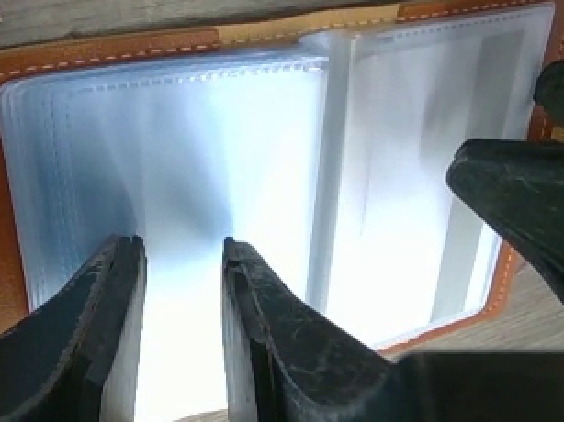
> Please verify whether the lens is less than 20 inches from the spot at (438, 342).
yes
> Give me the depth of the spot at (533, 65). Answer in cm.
approximately 18.3 centimeters
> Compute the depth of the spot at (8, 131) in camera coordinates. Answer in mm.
approximately 124 millimeters
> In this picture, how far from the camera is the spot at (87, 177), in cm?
approximately 13.6 centimeters
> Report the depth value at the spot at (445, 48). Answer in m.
approximately 0.167 meters
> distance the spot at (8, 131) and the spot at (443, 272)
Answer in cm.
approximately 12.7 centimeters
